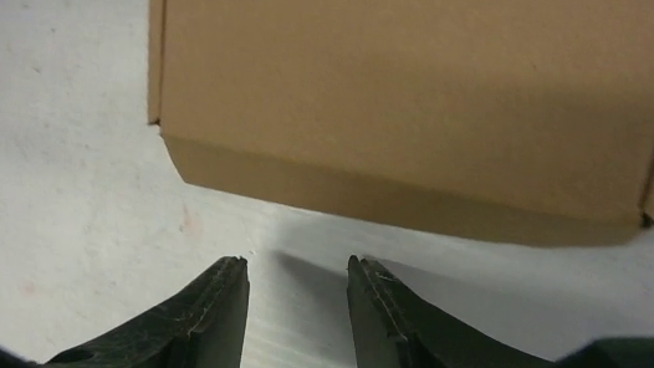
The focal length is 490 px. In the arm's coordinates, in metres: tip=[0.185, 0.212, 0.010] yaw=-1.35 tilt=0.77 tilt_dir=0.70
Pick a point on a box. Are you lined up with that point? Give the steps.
Box: at (473, 66)
Going straight down, the gripper lands at: (304, 242)
Error right in the picture ≈ 0.051 m
Error up in the picture ≈ 0.053 m
Picture right, in the arm's axes = (cos(yaw), sin(yaw)) = (cos(-1.35), sin(-1.35)) = (0.219, -0.976)
Picture up, in the arm's axes = (-sin(yaw), cos(yaw)) = (0.976, 0.219)
Move = error right × picture right + error up × picture up = 0.051 × (0.219, -0.976) + 0.053 × (0.976, 0.219) = (0.063, -0.038) m
Goal = tip + move = (0.185, 0.212) + (0.063, -0.038) = (0.248, 0.174) m
Length of the move = √(0.063² + (-0.038)²) = 0.074 m
Lined up (within 0.02 m)? 0.074 ≥ 0.02, so no
